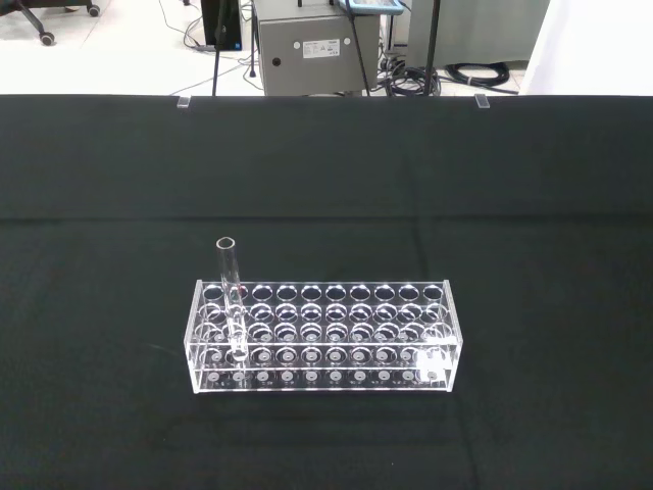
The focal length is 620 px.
[request] Of point x=301, y=317 and point x=518, y=165, which sits deeper in the scene?
[reply] Farther: point x=518, y=165
[request] What's the range from the camera to point x=33, y=474? I need it in millimeters.
[reply] Depth: 534 mm.
[request] Tell me how far into the scene point x=210, y=312 sits, measured from the camera. I need it in millimeters.
[reply] Depth: 617 mm.
[request] Please tell me the depth of point x=197, y=336 as seen from the camera. I need it in millimeters.
[reply] 578 mm from the camera.
[request] Let me know the depth of point x=292, y=90. I need it in millimeters.
[reply] Its depth is about 2026 mm.
[request] distance point x=312, y=418 and point x=197, y=336
I need it in millimeters.
[reply] The distance is about 131 mm.
